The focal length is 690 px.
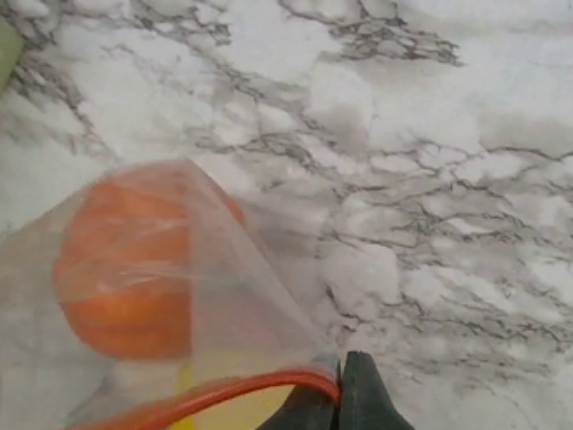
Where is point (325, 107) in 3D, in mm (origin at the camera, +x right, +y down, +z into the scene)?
(21, -55, 365)

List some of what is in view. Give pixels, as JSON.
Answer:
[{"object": "orange fruit", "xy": [133, 266]}]

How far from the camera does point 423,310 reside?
34.6cm

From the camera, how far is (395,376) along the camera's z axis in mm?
347

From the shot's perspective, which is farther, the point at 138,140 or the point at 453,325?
the point at 138,140

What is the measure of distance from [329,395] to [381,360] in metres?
0.246

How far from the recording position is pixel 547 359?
1.084ft

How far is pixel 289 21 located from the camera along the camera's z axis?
37.2 centimetres

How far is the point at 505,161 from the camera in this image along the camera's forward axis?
1.121ft

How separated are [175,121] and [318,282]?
116mm

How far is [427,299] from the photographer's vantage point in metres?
0.346

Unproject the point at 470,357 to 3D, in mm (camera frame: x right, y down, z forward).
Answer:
(94, 73, 339)

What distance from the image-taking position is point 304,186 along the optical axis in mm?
365

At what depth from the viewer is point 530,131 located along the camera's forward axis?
340 mm

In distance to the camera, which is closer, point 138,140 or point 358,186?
point 358,186

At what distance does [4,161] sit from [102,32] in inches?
3.54

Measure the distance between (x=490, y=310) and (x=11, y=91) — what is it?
0.286 metres

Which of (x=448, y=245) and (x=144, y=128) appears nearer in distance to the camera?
(x=448, y=245)
